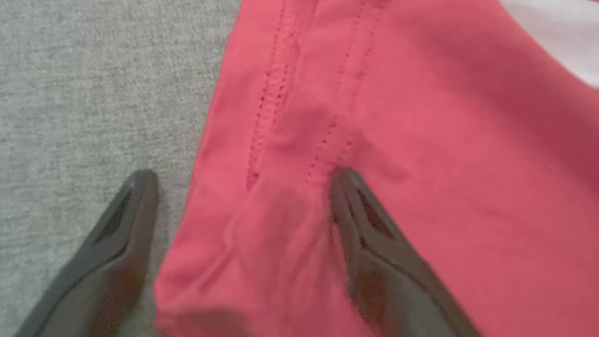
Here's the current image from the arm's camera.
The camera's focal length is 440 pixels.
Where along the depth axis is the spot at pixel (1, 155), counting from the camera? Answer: 9.3 centimetres
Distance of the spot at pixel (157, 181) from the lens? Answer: 9.7 centimetres
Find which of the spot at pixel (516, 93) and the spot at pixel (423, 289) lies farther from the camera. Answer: the spot at pixel (516, 93)
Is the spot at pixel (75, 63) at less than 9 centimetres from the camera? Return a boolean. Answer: false
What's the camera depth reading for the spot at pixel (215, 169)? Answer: 9.8 centimetres
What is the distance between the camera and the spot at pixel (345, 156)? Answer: 10.4 centimetres
